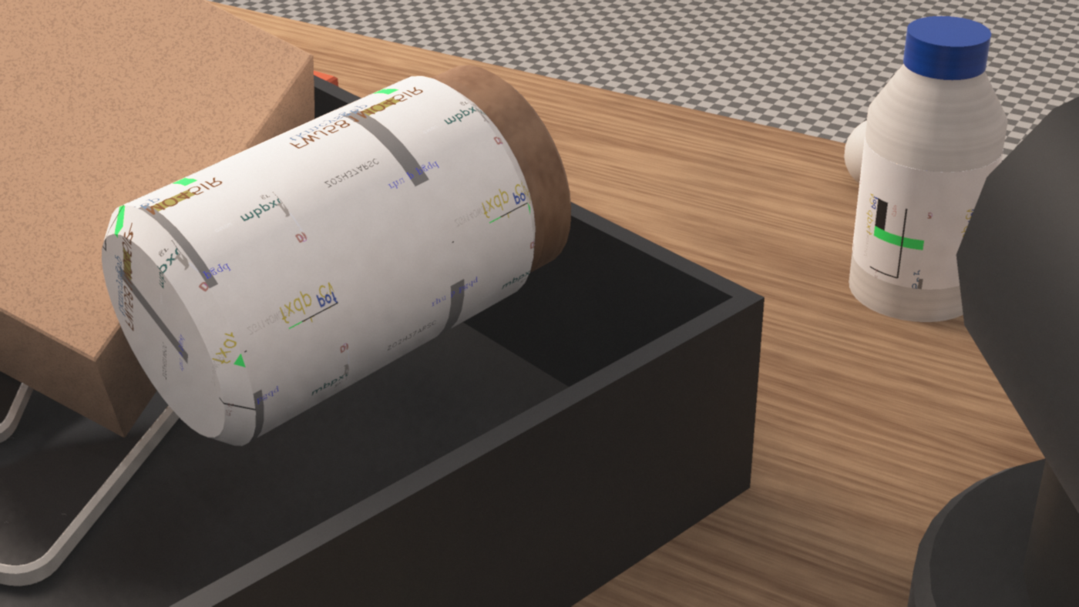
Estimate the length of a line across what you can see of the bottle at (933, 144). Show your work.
Real size ≈ 11.7 cm
Edges: (908, 320), (952, 16)
Size in the image = sqrt((952 - 908)^2 + (320 - 16)^2) = 307 px
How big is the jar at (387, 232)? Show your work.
Real size ≈ 14.0 cm
Edges: (132, 347), (559, 155)
Size in the image = sqrt((559 - 132)^2 + (347 - 155)^2) = 468 px
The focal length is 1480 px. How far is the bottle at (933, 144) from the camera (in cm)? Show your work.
Depth = focal length * real size / size in the image = 1480 * 11.7 / 307 = 56.4 cm
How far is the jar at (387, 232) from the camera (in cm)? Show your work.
Depth = focal length * real size / size in the image = 1480 * 14.0 / 468 = 44.3 cm
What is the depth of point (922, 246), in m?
0.56
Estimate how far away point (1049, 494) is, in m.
0.38
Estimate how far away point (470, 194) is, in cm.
42.9
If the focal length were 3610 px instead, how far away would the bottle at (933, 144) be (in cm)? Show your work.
Depth = focal length * real size / size in the image = 3610 * 11.7 / 307 = 137.6 cm
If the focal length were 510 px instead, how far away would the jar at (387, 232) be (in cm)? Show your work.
Depth = focal length * real size / size in the image = 510 * 14.0 / 468 = 15.3 cm
